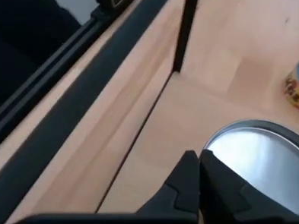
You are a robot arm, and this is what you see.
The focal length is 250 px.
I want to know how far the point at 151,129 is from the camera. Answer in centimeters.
About 22.7 cm
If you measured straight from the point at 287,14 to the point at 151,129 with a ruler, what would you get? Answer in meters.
About 0.345 m
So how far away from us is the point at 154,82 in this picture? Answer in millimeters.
About 313 mm
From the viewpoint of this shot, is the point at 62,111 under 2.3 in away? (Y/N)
N
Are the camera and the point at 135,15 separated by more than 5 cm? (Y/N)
Y
